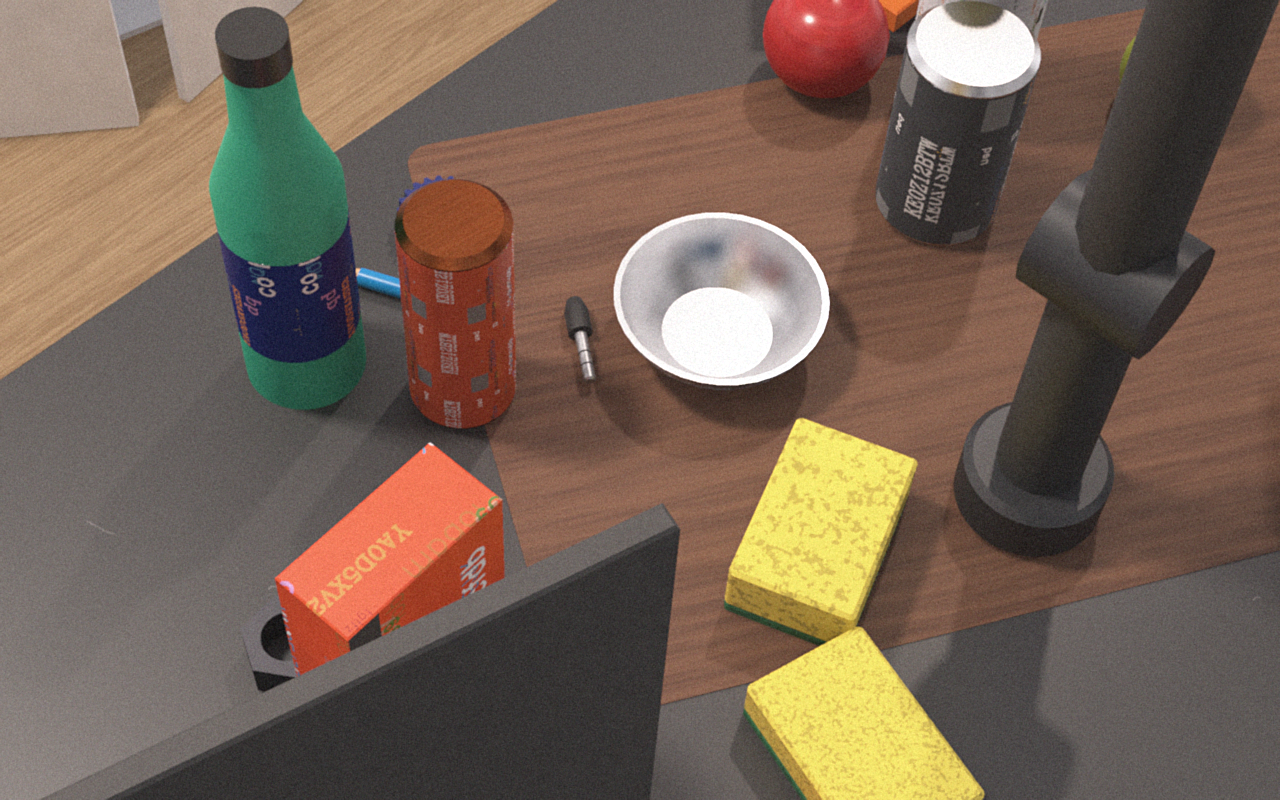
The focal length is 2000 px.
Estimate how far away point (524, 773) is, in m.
0.515
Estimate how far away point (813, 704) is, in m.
0.881
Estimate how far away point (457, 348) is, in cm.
92.7
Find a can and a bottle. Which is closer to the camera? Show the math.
Can: pixel (955, 121), depth ≈ 98.2 cm
Bottle: pixel (283, 224), depth ≈ 87.5 cm
Comparison: 87.5 < 98.2
Closer to the camera: bottle
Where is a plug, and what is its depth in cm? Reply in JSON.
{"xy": [580, 334], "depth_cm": 101.1}
